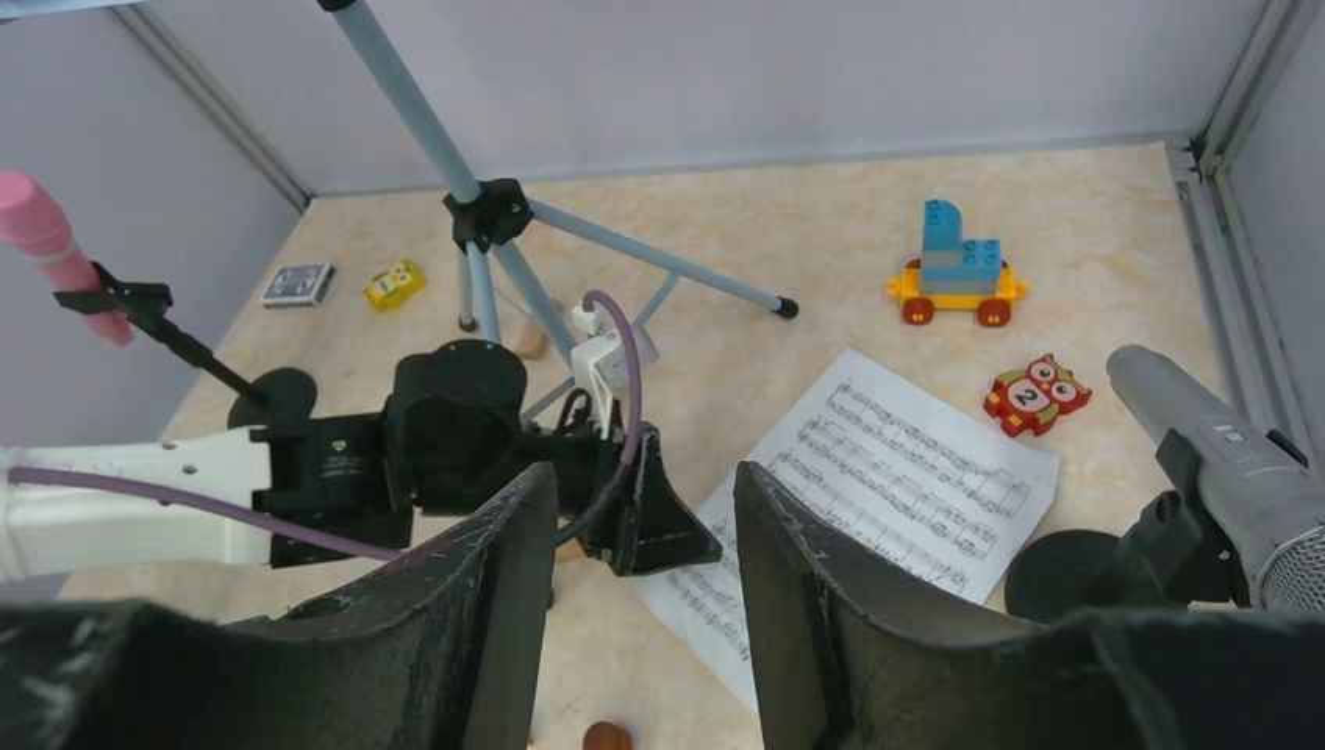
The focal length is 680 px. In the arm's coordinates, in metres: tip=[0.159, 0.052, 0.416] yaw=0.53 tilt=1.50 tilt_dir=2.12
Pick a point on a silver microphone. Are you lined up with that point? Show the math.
Silver microphone: pixel (1235, 471)
Spot straight below the gripper: (804, 740)
Offset right in the picture ≈ 0.193 m
Offset up in the picture ≈ 0.051 m
Picture right, in the arm's axes = (cos(yaw), sin(yaw)) = (cos(0.53), sin(0.53)) = (0.863, 0.506)
Picture up, in the arm's axes = (-sin(yaw), cos(yaw)) = (-0.506, 0.863)
Move = offset right * picture right + offset up * picture up = 0.193 * (0.863, 0.506) + 0.051 * (-0.506, 0.863) = (0.141, 0.142) m
New position = tip + move = (0.159, 0.052) + (0.141, 0.142) = (0.300, 0.194) m
Length of the move = sqrt(0.141^2 + 0.142^2) = 0.200 m
Lined up (within 0.02 m)? 0.200 >= 0.02, so no
